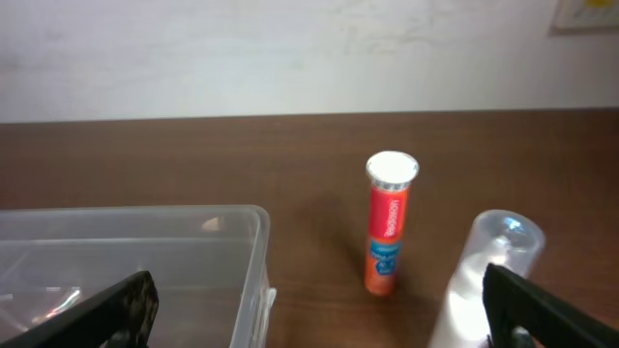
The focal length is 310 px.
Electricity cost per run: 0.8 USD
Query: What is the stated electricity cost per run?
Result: 0.8 USD
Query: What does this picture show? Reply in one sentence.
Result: A robot or hand-held gripper's view of a dark brown table holding a red-orange tube with a white lid, a clear cylindrical container and a transparent plastic bin.
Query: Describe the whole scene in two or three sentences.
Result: A dark brown tabletop stands against a pale wall, with part of a light-coloured wall fitting at the top right. A clear plastic bin is on the left, an upright tube with a white lid is right of centre, and a clear cylindrical container is further right. Dark gripper fingers show at the bottom corners.
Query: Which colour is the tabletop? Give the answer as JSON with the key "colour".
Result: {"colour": "brown"}
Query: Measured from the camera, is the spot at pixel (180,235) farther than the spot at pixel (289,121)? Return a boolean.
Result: False
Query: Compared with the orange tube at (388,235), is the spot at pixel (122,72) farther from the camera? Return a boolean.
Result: True
